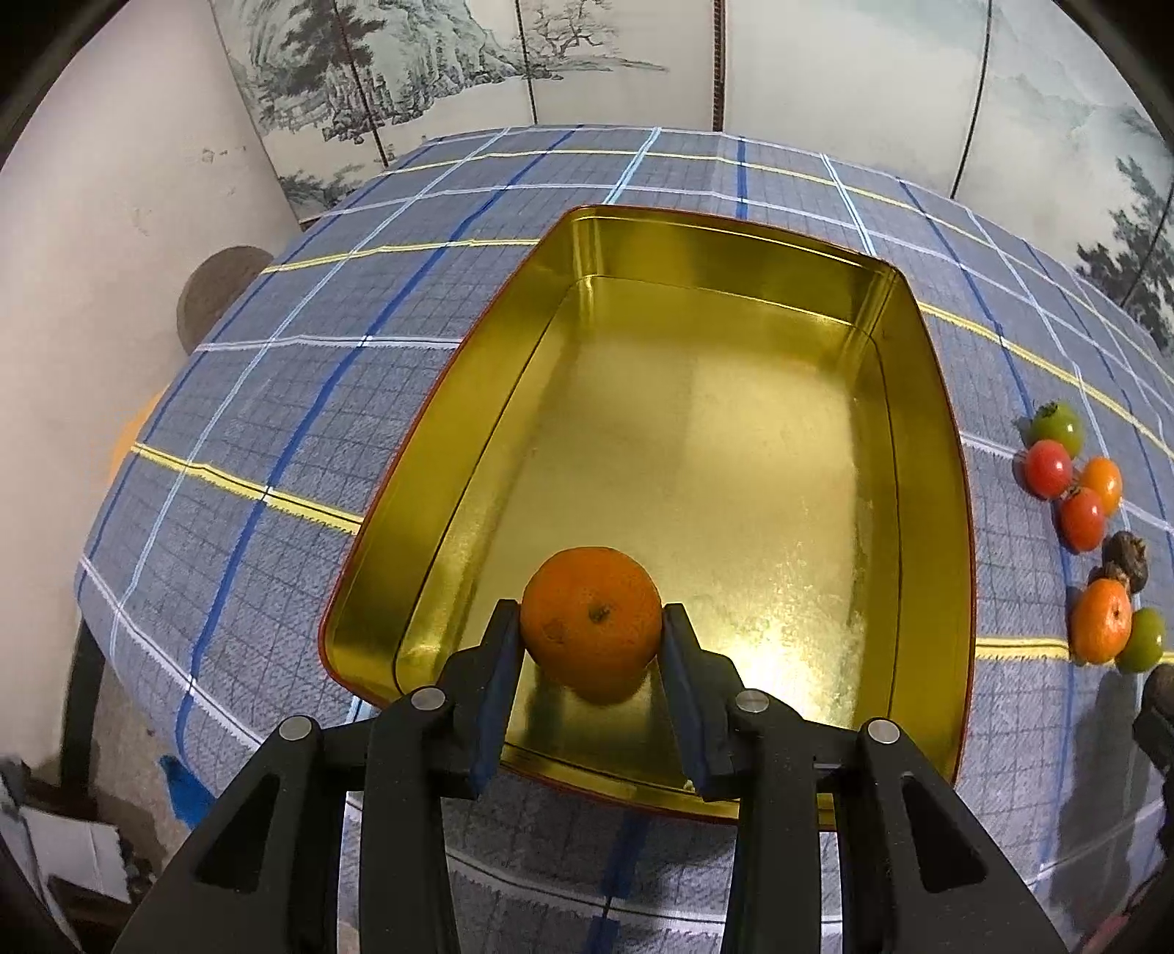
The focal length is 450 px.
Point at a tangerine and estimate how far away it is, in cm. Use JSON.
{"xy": [588, 604], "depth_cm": 10.6}
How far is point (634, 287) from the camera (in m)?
0.23
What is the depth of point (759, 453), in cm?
17.5
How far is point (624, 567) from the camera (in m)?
0.12
